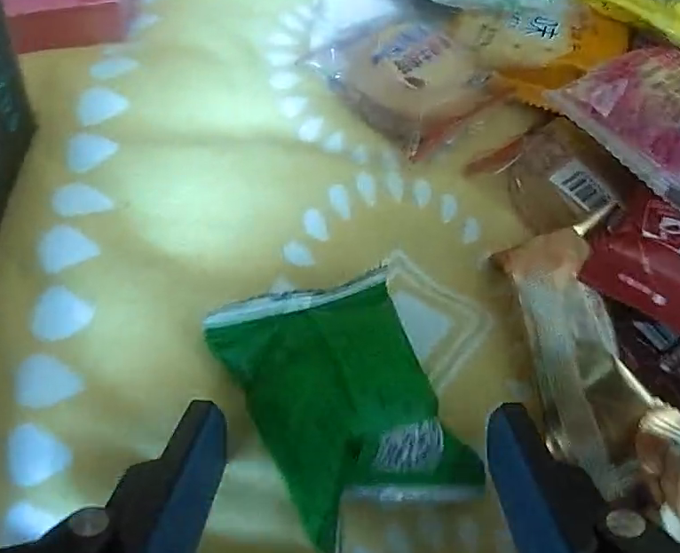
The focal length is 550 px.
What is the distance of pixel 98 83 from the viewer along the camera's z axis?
0.163m

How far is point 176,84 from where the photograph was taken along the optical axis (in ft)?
0.547

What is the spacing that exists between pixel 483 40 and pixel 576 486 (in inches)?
6.01

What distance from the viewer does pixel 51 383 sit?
11.5 centimetres

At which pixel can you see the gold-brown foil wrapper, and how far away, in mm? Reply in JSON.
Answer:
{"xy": [580, 360], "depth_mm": 118}

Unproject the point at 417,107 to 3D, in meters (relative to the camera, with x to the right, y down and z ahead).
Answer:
(0.023, -0.051, 0.158)

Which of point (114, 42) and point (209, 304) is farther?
point (114, 42)

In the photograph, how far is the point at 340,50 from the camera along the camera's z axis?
0.168 m

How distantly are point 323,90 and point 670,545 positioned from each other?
0.519 ft

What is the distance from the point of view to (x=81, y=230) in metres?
0.137

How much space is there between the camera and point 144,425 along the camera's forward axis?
11.4 cm

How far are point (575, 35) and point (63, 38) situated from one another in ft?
0.622

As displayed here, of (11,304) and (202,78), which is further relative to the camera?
(202,78)

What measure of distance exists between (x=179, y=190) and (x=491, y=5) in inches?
5.06

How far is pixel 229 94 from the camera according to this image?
16.7cm

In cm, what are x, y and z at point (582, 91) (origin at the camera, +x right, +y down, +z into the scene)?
(6.8, -5.2, 13.6)

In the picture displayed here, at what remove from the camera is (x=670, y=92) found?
127 mm

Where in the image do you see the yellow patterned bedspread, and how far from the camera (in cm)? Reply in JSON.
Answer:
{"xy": [180, 218], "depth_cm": 14.3}

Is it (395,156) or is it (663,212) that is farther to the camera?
(395,156)
